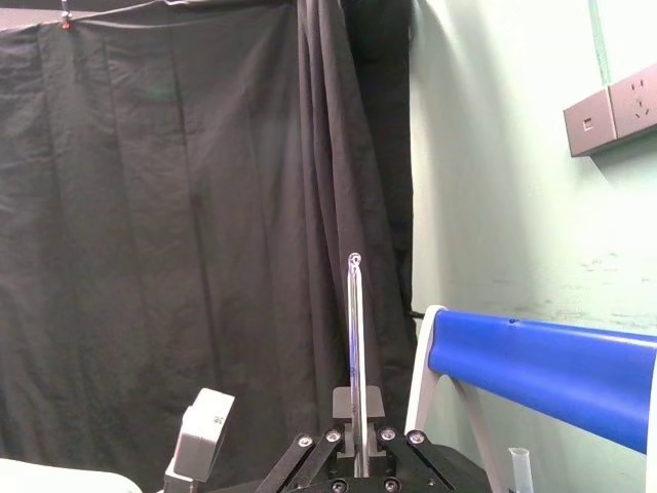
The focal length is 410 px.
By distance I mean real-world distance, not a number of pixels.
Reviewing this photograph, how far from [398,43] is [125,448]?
1.40m

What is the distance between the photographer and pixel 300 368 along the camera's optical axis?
3.558ft

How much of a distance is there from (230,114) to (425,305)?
851 millimetres

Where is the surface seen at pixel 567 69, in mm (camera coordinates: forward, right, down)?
(719, 421, -330)

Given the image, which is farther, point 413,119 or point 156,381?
point 413,119

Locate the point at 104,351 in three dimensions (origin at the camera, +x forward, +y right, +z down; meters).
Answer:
(1.114, -0.634, 0.274)

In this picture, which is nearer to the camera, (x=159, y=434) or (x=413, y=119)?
(x=159, y=434)

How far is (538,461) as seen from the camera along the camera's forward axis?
887mm

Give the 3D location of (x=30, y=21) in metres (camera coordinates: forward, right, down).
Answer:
(2.401, -1.805, -1.387)

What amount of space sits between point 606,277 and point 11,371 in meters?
1.44

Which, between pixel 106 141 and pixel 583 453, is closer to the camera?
pixel 583 453

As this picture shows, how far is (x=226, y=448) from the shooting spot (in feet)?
3.66

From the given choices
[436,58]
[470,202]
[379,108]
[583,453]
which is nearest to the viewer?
[583,453]

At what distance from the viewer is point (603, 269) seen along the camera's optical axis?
69.2 cm

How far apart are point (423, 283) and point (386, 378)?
0.54 m

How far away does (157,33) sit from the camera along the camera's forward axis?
3.826ft

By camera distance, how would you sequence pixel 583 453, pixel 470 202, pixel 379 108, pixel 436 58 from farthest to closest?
1. pixel 379 108
2. pixel 436 58
3. pixel 470 202
4. pixel 583 453

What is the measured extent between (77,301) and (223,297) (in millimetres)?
404

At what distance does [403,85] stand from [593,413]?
1.13 metres

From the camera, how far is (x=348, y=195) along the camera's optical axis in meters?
0.88

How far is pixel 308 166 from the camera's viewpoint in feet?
3.45

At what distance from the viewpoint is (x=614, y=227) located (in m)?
0.67

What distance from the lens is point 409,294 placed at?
1.16 meters
